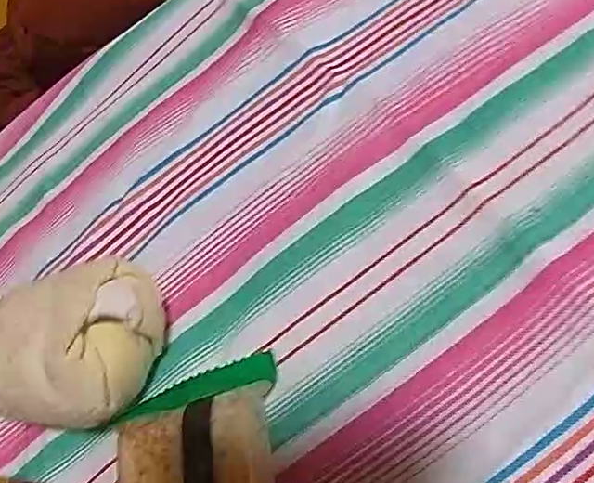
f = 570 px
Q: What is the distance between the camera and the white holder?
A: Not in this picture.
